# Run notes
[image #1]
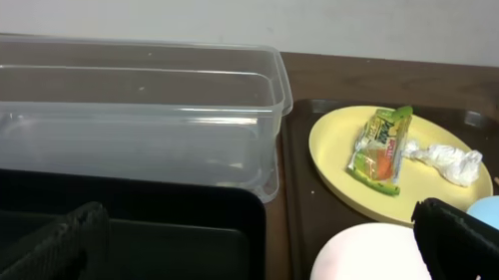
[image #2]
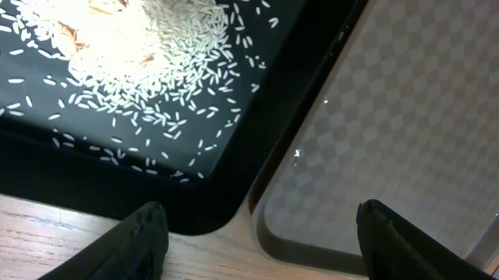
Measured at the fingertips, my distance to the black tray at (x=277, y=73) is 5 inches.
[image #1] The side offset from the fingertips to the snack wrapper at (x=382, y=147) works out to 6 inches to the right.
